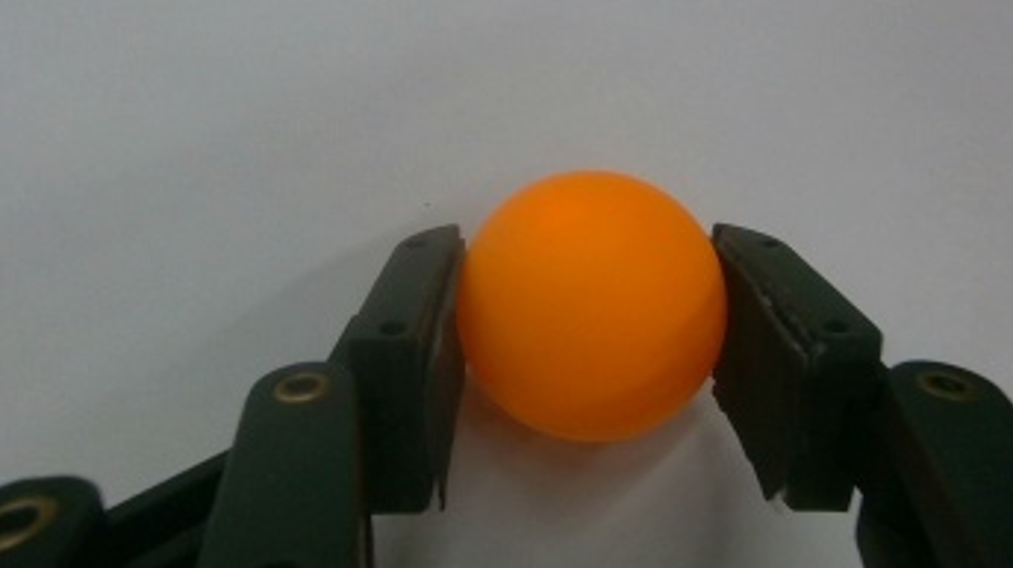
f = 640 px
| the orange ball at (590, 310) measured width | 3.3cm |
